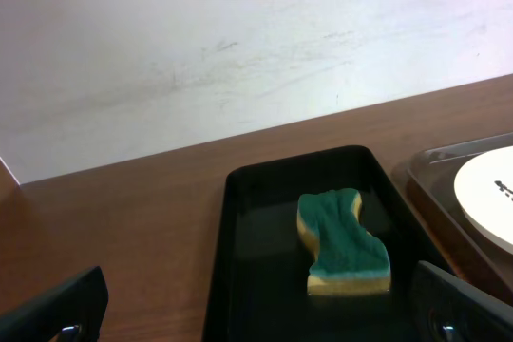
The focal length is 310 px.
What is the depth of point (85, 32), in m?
0.532
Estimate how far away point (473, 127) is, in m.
0.445
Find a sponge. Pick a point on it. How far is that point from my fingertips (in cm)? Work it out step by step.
Where the fingertips would meet: at (257, 280), depth ~ 9.5 cm
Sponge: at (351, 266), depth ~ 26.1 cm
Forward = object depth - fingertip depth = 26.1 - 9.5 = 16.6 cm
Right of the fingertips ~ 7.8 cm
Down from the fingertips ~ 4.7 cm
Total distance = sqrt(forward**2 + right**2 + down**2) = sqrt(16.6**2 + 7.8**2 + 4.7**2) = 18.9 cm
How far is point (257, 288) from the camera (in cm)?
29.4
